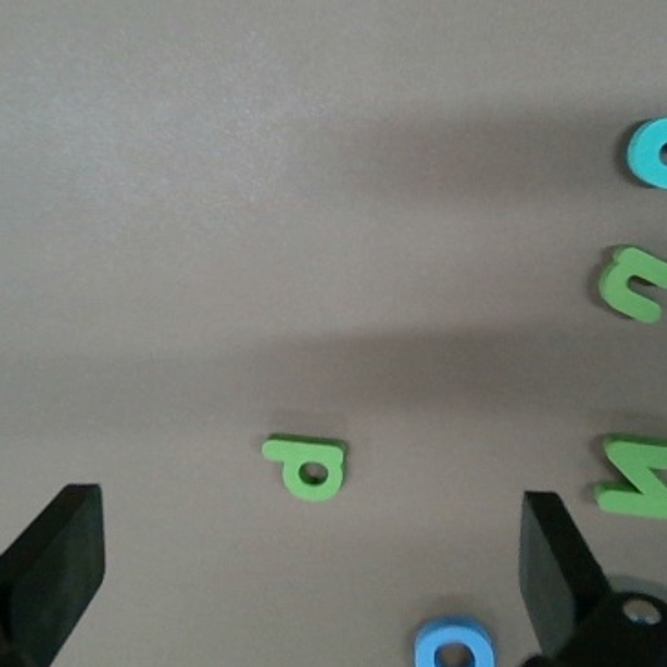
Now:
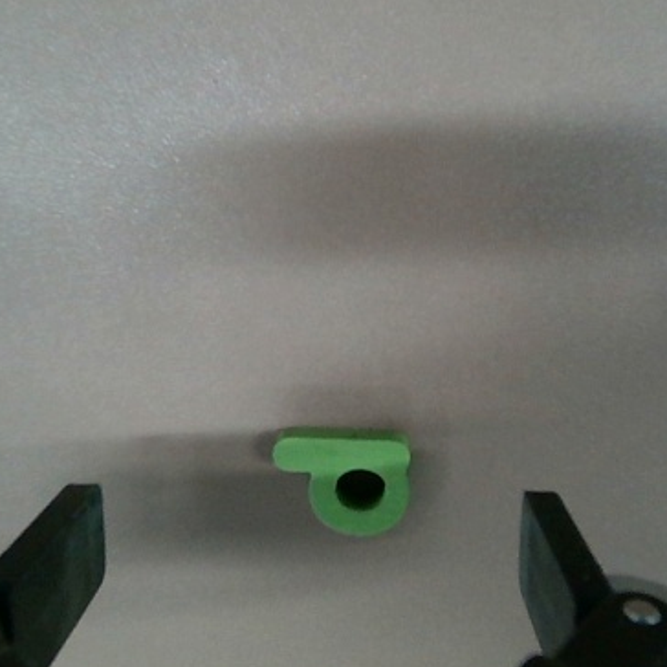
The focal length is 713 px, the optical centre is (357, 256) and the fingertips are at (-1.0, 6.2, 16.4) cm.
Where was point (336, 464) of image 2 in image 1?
[299, 457]
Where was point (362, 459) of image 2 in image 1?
[315, 455]
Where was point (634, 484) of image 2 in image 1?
[485, 481]
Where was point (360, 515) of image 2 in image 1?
[311, 488]
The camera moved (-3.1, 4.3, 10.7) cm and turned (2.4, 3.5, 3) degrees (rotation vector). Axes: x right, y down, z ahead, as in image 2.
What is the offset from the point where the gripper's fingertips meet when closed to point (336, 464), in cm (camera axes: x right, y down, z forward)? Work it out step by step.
Same point in image 1: (299, 457)
Lens distortion: small
Without the rotation = (299, 457) rotated by (-2.4, -3.5, -3) degrees = (265, 495)
Shift in x = 265 − 336 = -71 px
Pixels from centre = 265 − 357 = -92 px
Depth = (focal length × move right − pixels from centre × move ahead) / shift = (713 × (-3.1) − (-92) × 10.7) / (-71) = (-2210.3 − (-984.4)) / (-71) = -1225.9 / (-71) = 17.3 cm
Right of the camera = (x − centre x) × depth / focal length = (336 − 357) × 17.3 / 713 = -0.5 cm
Down from the camera = (y − centre y) × depth / focal length = (464 − 256) × 17.3 / 713 = 5.0 cm
Offset = (right, down, depth) − fingertips = (-0.5, 5.0, 17.3) − (-1.0, 6.2, 16.4) = (0.5, -1.2, 0.9) cm
Between the fingers? maybe
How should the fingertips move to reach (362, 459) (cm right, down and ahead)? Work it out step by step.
Same point in image 1: (315, 455)
Lens distortion: small
Without the rotation = (315, 455) rotated by (-2.4, -3.5, -3) degrees = (282, 492)
Shift in x = 282 − 362 = -80 px
Pixels from centre = 282 − 357 = -75 px
Depth = (focal length × move right − pixels from centre × move ahead) / shift = (713 × (-3.1) − (-75) × 10.7) / (-80) = (-2210.3 − (-802.5)) / (-80) = -1407.8 / (-80) = 17.6 cm
Right of the camera = (x − centre x) × depth / focal length = (362 − 357) × 17.6 / 713 = 0.1 cm
Down from the camera = (y − centre y) × depth / focal length = (459 − 256) × 17.6 / 713 = 5.0 cm
Offset = (right, down, depth) − fingertips = (0.1, 5.0, 17.6) − (-1.0, 6.2, 16.4) = (1.1, -1.2, 1.2) cm
Between the fingers? maybe
